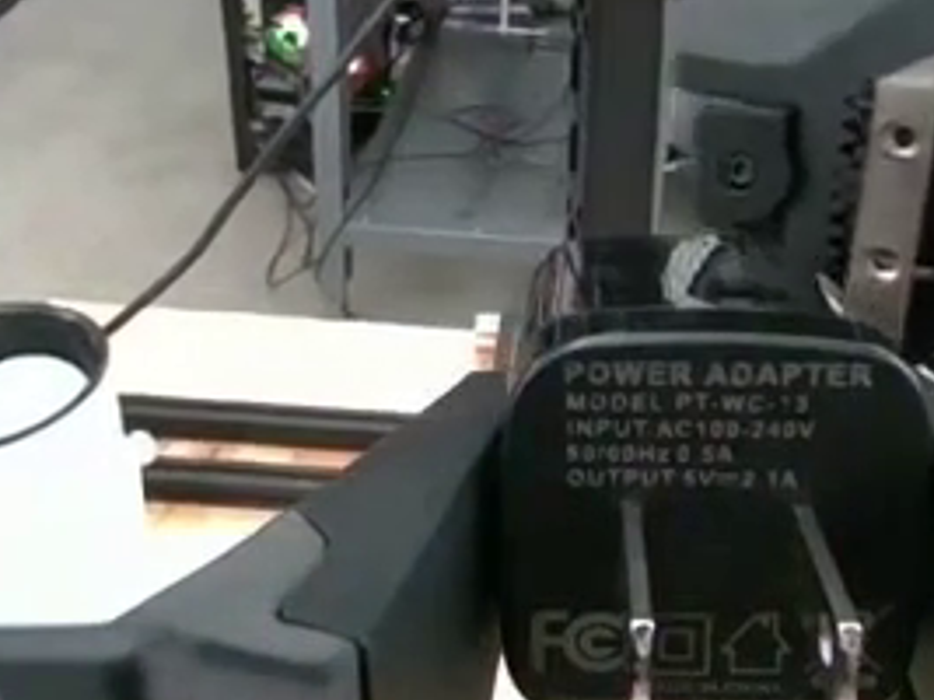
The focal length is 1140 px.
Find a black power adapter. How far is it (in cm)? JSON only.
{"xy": [718, 435], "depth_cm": 8.3}
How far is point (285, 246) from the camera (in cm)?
233.5
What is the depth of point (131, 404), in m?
0.724
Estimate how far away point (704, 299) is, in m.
0.094
